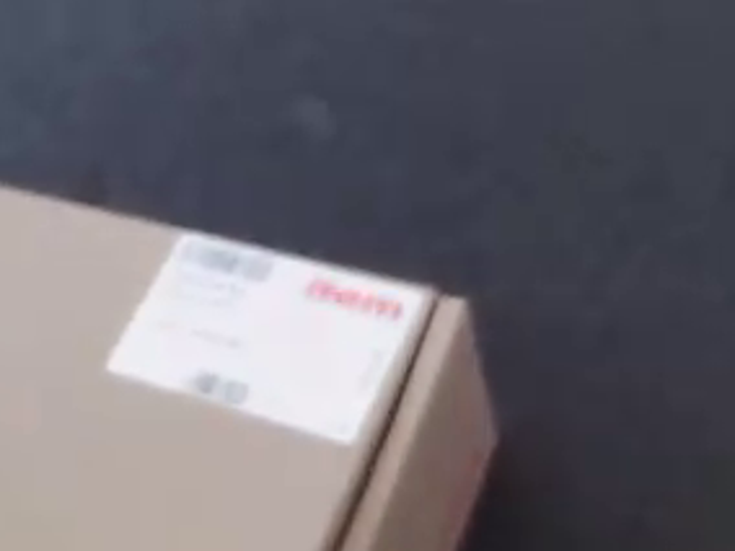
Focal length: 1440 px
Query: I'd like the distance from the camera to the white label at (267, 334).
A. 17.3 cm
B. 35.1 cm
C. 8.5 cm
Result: B
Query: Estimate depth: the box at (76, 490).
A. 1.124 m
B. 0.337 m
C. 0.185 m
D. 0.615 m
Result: B
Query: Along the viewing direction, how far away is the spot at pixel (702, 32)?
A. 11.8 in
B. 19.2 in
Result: B
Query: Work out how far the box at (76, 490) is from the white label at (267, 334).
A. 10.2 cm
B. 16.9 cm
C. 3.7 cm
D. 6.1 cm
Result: D
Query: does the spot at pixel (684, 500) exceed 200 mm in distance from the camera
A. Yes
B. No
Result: A
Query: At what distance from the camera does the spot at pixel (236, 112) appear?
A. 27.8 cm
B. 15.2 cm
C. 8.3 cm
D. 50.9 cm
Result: D
